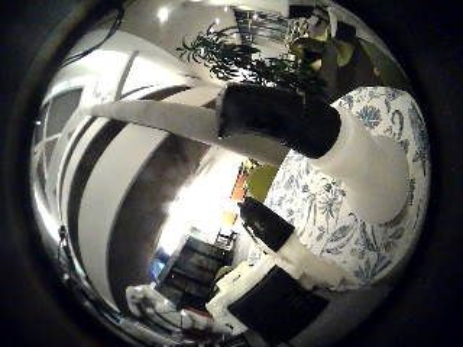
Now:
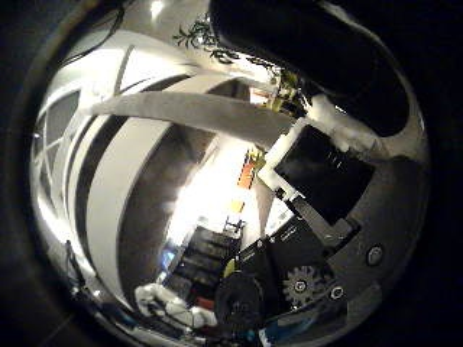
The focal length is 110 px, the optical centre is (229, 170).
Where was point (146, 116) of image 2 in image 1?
[145, 124]
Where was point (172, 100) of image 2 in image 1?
[171, 111]
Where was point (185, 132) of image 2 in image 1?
[182, 142]
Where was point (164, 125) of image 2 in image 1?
[162, 134]
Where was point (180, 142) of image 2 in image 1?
[176, 152]
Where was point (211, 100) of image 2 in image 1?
[208, 114]
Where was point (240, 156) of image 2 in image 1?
[235, 168]
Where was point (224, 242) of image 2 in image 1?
[216, 253]
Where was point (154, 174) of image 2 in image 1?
[148, 181]
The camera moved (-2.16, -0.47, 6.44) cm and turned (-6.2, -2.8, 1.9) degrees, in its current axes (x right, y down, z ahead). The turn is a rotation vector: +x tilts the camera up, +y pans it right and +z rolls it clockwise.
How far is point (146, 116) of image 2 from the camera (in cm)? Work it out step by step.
In image 1: (145, 124)
Lens distortion: too large to triangulate
Depth by eye ≈ 174.4 cm
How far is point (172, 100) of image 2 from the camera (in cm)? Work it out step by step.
In image 1: (171, 111)
Lens distortion: too large to triangulate
Depth by eye ≈ 156.2 cm
